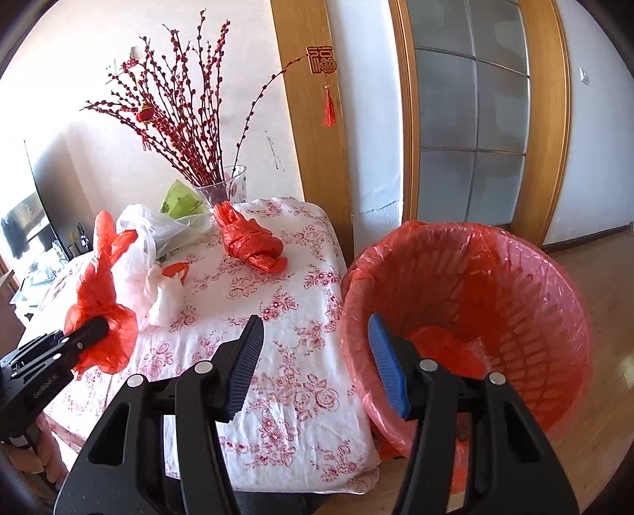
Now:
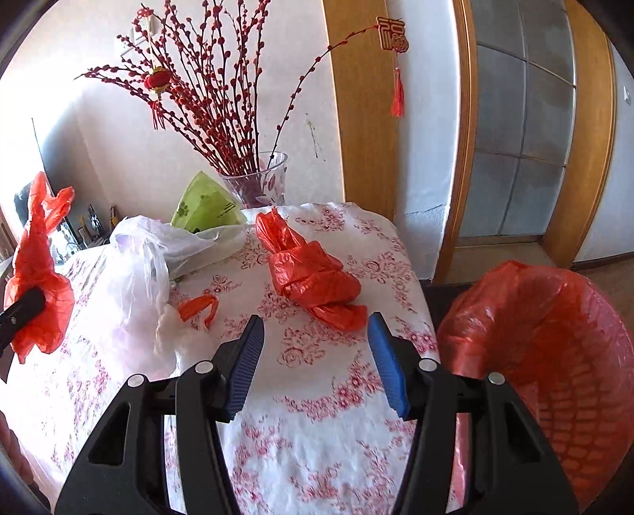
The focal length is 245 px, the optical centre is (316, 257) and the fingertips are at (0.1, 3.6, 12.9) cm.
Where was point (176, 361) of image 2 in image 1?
[158, 295]
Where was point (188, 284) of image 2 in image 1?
[169, 262]
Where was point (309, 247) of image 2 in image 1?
[247, 221]
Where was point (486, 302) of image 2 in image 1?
[378, 247]
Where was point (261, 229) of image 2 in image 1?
[216, 213]
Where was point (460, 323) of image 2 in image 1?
[357, 263]
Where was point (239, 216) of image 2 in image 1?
[205, 211]
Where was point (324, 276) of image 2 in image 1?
[253, 235]
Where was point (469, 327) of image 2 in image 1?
[361, 263]
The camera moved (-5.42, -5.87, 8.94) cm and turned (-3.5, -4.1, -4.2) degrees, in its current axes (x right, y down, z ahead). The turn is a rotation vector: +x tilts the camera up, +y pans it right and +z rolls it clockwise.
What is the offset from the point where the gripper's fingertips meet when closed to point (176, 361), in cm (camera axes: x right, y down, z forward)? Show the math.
Same point in image 1: (158, 295)
Lens distortion: too large to triangulate
Depth by eye ≈ 14.0 cm
Right of the camera ≈ -9.8 cm
Down from the camera ≈ 7.3 cm
From the fingertips = (right, down, depth) - fingertips = (-9.8, 7.3, 14.0) - (0.1, 3.6, 12.9) = (-9.9, 3.7, 1.1) cm
Between the fingers? no
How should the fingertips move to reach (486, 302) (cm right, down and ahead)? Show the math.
Same point in image 1: (378, 247)
Lens distortion: too large to triangulate
Depth by eye ≈ 16.5 cm
Right of the camera ≈ 14.2 cm
Down from the camera ≈ 3.8 cm
From the fingertips = (right, down, depth) - fingertips = (14.2, 3.8, 16.5) - (0.1, 3.6, 12.9) = (14.1, 0.2, 3.6) cm
Between the fingers? no
